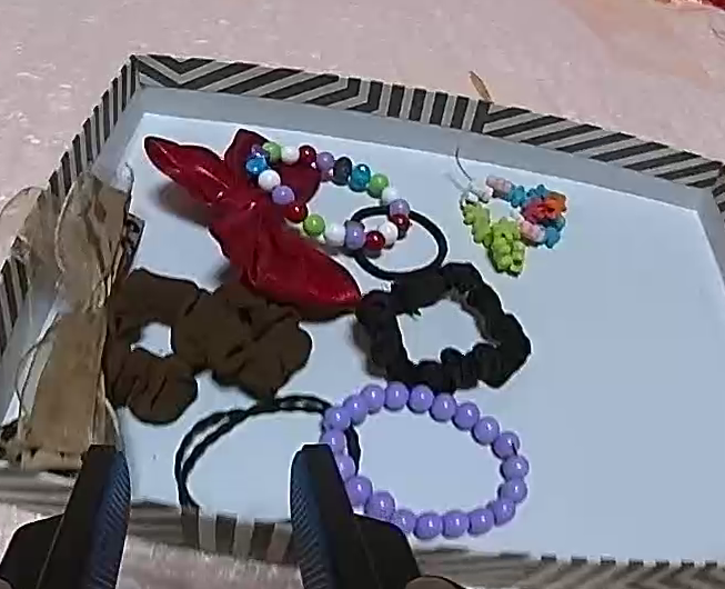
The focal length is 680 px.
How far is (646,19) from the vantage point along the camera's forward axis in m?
0.551

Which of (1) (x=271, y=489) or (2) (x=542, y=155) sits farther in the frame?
(2) (x=542, y=155)

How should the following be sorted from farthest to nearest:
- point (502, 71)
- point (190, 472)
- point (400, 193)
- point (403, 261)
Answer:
point (502, 71), point (400, 193), point (403, 261), point (190, 472)

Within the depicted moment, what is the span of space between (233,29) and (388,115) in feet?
0.499

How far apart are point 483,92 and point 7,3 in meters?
0.338

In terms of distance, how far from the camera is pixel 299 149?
310mm

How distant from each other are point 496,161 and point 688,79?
0.266 metres

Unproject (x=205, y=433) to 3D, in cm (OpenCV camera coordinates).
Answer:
(-5.3, 4.8, 22.6)

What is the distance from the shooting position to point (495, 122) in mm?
337

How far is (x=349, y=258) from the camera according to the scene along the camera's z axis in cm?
29.2

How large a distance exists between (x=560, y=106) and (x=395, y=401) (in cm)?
27.1

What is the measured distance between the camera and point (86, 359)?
19.8 centimetres

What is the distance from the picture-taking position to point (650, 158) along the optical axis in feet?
1.128

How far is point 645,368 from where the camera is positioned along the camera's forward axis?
28.3 centimetres

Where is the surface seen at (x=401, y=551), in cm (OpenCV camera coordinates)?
(0.7, 3.6, 9.1)

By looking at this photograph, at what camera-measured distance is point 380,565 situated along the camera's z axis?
8.8 cm

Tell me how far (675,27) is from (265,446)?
1.802 feet

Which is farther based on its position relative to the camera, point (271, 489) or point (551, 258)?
point (551, 258)

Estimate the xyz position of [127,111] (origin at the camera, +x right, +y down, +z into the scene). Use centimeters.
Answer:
(-11.2, -9.0, 31.0)

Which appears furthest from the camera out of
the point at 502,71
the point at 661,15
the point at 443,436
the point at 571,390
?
the point at 661,15

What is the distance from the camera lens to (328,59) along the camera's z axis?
410 mm

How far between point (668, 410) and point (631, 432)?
2.6 cm

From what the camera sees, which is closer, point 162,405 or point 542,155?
point 162,405
